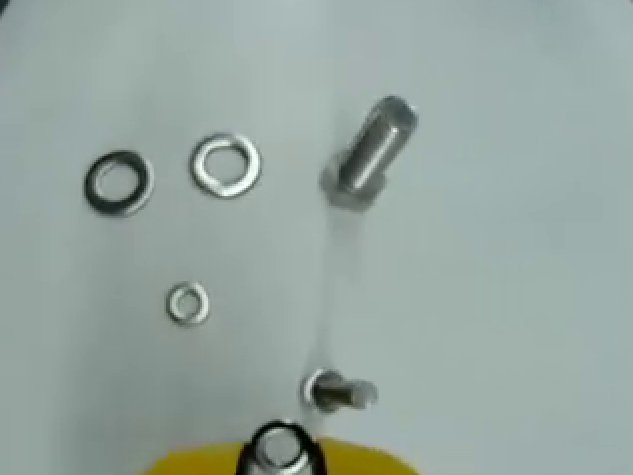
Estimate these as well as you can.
Work out how far the point at (x=166, y=120) is from the camera's viewpoint. Use centimeters. 21.1
Quick one: depth of the point at (x=264, y=308), in centimeters? 19.1
From this vantage point, how far off is the point at (x=464, y=146), in centimeters? 24.9
